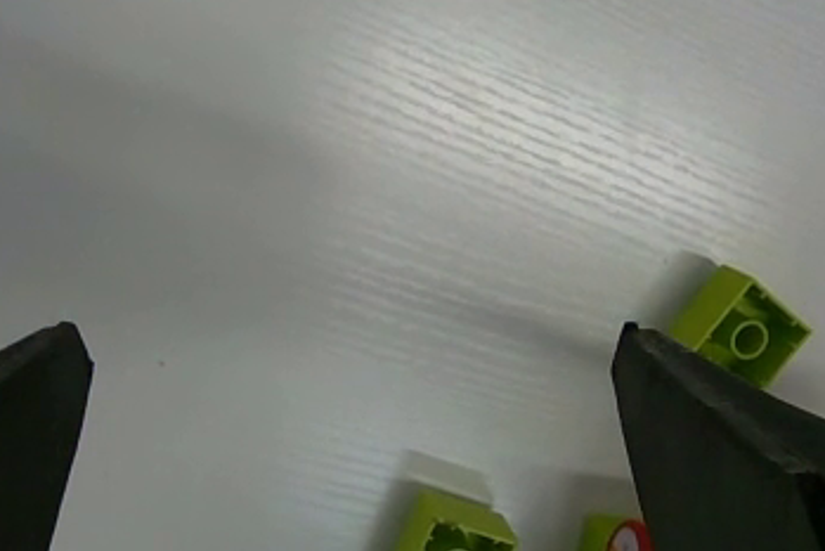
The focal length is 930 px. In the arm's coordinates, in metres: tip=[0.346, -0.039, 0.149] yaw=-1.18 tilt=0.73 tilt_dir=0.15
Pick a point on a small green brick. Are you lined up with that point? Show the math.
Small green brick: at (457, 547)
Going straight down, the gripper lands at: (273, 218)
Offset right in the picture ≈ 0.053 m
Offset up in the picture ≈ -0.107 m
Picture right, in the arm's axes = (cos(yaw), sin(yaw)) = (cos(-1.18), sin(-1.18)) = (0.381, -0.925)
Picture up, in the arm's axes = (-sin(yaw), cos(yaw)) = (0.925, 0.381)
Move = offset right * picture right + offset up * picture up = 0.053 * (0.381, -0.925) + (-0.107) * (0.925, 0.381) = (-0.079, -0.090) m
New position = tip + move = (0.346, -0.039) + (-0.079, -0.090) = (0.267, -0.129) m
Distance to move = sqrt((-0.079)^2 + (-0.090)^2) = 0.120 m
Lined up (within 0.02 m)? 0.120 >= 0.02, so no
